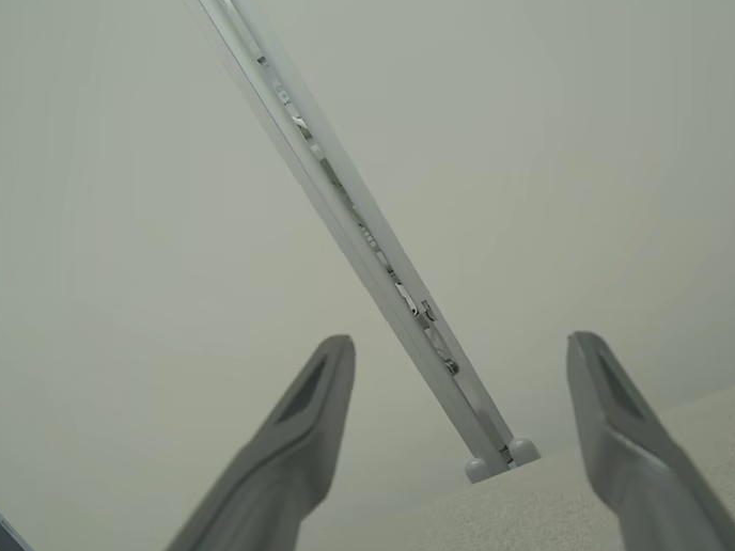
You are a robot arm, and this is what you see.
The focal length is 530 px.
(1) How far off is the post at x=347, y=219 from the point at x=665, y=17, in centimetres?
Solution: 45.9 centimetres
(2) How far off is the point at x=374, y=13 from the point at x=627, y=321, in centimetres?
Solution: 50.8 centimetres
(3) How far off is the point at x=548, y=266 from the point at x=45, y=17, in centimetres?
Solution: 76.0 centimetres
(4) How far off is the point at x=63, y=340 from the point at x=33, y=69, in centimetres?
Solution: 42.3 centimetres
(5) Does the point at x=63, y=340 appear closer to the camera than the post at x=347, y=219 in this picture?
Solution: No
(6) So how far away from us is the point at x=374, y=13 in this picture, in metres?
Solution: 0.636 metres
